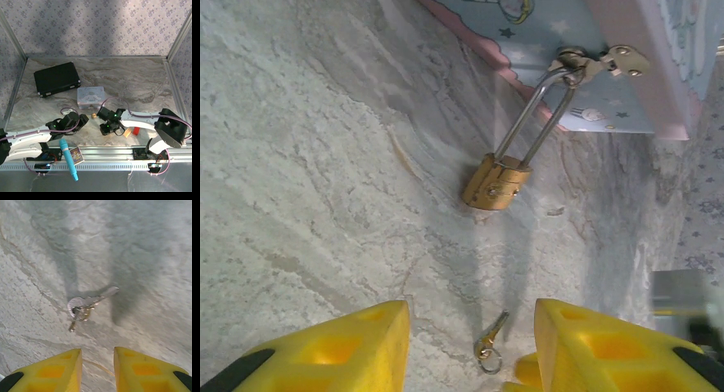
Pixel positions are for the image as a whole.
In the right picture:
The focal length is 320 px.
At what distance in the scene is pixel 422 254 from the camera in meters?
0.147

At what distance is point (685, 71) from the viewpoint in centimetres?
13.9

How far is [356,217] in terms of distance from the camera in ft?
0.397

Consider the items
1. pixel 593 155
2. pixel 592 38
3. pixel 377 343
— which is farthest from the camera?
pixel 593 155

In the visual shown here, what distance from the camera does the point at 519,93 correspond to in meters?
0.178

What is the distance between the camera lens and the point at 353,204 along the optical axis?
11.9 cm

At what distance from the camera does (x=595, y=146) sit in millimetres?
260

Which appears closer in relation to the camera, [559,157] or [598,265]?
[559,157]

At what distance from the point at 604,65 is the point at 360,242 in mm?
118

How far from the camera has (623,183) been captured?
0.322 metres

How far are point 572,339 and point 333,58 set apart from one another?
10.7 cm

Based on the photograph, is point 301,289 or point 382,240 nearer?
point 301,289

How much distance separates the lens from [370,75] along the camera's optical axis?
115mm

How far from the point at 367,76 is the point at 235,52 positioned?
3.9 centimetres

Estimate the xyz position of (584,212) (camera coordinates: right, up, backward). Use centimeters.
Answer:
(9.8, -1.3, -26.5)

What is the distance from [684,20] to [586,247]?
0.195 metres

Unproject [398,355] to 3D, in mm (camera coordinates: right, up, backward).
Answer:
(-17, -41, -81)
